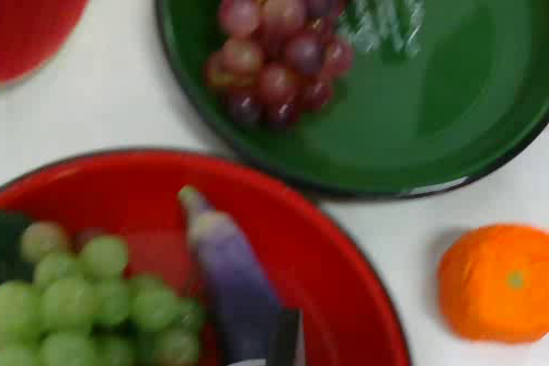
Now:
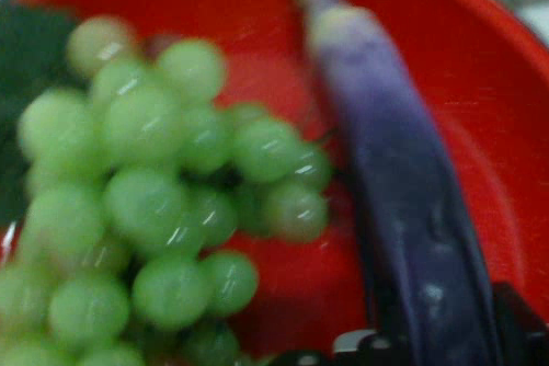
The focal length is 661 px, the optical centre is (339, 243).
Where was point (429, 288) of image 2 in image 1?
out of view
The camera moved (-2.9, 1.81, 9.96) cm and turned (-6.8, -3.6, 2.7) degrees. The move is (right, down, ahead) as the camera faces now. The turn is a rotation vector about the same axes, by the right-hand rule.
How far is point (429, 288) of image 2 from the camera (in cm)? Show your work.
Match in image 1: out of view, so can't triangulate
Estimated depth ≈ 17.7 cm
